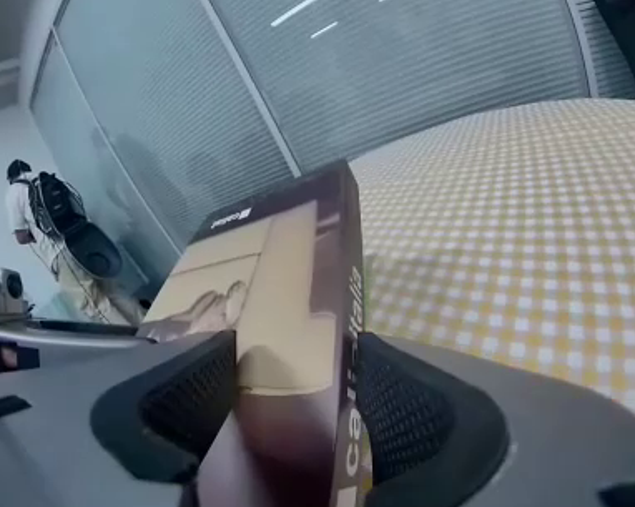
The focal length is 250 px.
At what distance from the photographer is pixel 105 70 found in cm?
84.1

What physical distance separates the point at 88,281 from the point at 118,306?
13.23 inches

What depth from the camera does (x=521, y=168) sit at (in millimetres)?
291

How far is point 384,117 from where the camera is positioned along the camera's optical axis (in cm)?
73.6

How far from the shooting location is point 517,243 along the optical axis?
21.1 centimetres

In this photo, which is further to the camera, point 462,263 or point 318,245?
point 462,263

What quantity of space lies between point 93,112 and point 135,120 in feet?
1.434

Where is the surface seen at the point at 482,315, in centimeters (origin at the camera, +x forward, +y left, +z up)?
(18.1, -12.8, -5.1)

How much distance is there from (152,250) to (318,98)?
1643 mm

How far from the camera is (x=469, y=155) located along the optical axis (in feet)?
1.295

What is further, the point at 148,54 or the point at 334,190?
the point at 148,54

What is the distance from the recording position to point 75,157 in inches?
52.81

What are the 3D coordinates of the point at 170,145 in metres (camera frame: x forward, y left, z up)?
(1.042, 0.730, 0.520)

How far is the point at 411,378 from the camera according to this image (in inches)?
2.83

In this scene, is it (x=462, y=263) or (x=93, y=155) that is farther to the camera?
(x=93, y=155)

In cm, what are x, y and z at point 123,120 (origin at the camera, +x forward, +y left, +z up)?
(101.6, 106.1, 69.9)

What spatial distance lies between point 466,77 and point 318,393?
0.878 metres

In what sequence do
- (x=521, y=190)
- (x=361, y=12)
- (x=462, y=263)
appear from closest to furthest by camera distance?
(x=462, y=263), (x=521, y=190), (x=361, y=12)

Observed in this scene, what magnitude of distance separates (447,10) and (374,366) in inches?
35.06

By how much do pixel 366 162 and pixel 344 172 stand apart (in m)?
0.531

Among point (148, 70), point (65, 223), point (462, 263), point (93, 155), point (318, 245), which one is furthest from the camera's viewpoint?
point (93, 155)

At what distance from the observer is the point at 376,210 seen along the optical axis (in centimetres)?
39.7

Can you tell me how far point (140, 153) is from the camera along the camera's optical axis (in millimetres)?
1129
